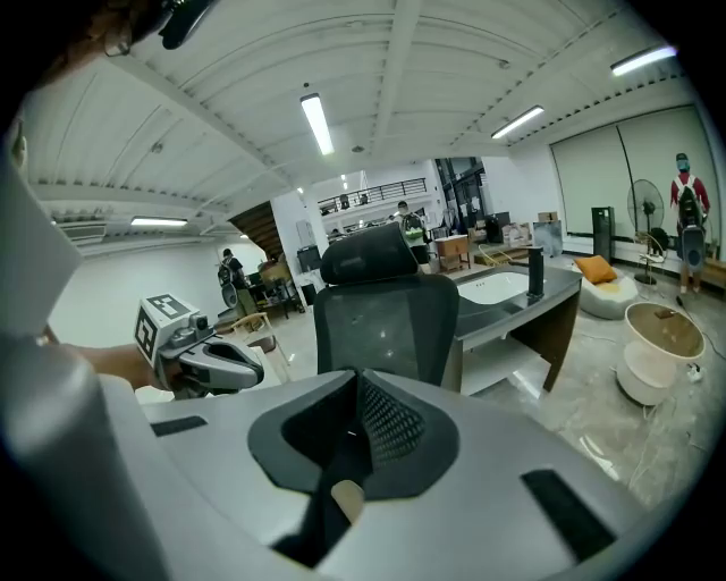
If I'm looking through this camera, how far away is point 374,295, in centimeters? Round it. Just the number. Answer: 55
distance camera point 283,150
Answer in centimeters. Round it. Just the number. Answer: 224
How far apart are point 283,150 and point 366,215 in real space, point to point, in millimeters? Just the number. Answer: 3743
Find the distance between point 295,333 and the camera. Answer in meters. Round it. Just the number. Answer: 2.71
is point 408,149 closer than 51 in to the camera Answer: No
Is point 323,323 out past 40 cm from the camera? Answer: Yes
